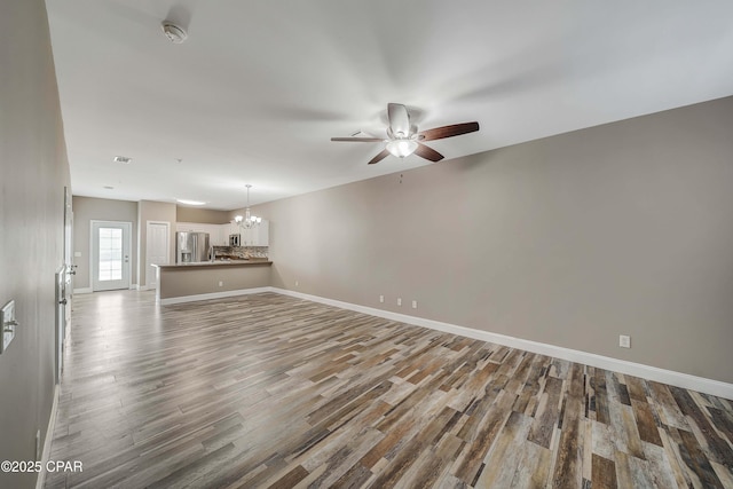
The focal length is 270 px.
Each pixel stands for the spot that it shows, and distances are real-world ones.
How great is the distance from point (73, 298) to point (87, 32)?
7751 millimetres

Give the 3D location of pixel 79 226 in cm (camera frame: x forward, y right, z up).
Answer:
(745, -784, 50)

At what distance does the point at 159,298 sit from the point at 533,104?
747 cm

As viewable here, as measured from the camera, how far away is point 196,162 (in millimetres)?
4359

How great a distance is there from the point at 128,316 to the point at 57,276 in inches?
130

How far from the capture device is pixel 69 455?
1.75 meters

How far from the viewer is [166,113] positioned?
2.81 metres

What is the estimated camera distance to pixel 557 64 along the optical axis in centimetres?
208

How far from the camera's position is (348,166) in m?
4.62

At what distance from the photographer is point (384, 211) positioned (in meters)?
5.20

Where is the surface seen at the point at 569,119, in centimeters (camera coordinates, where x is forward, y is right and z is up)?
(299, 223, 137)

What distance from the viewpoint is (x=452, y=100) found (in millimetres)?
2572

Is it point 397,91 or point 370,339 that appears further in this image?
point 370,339

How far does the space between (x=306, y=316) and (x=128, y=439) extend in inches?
130

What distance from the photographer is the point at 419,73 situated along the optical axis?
2191mm

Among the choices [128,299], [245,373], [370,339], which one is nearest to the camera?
[245,373]

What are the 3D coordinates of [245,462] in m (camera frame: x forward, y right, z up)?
(1.72, -0.76, -1.38)

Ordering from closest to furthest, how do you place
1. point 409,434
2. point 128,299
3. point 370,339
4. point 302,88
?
point 409,434 → point 302,88 → point 370,339 → point 128,299

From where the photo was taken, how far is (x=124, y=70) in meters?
2.13

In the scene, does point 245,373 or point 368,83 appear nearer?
point 368,83

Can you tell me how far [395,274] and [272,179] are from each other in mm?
3082

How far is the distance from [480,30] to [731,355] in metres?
3.62

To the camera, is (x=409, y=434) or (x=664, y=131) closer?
(x=409, y=434)
